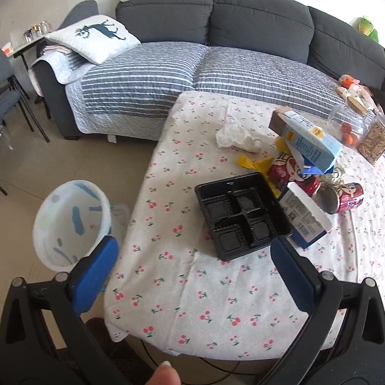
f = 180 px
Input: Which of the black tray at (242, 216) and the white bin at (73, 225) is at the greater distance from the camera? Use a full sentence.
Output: Of the black tray at (242, 216) and the white bin at (73, 225), the one sitting further away is the white bin.
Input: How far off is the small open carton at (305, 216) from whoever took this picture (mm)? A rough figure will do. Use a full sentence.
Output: Looking through the camera, the small open carton at (305, 216) is about 219 millimeters away.
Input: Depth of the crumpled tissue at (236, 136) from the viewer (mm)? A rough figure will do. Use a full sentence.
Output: The estimated depth of the crumpled tissue at (236, 136) from the camera is 351 millimeters.
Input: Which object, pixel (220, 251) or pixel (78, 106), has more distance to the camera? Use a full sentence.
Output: Of pixel (220, 251) and pixel (78, 106), the one sitting further away is pixel (78, 106).
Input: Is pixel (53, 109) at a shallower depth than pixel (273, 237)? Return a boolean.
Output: False
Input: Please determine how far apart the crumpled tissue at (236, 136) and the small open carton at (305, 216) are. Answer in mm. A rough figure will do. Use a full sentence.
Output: The real-world distance between the crumpled tissue at (236, 136) and the small open carton at (305, 216) is approximately 210 millimeters.
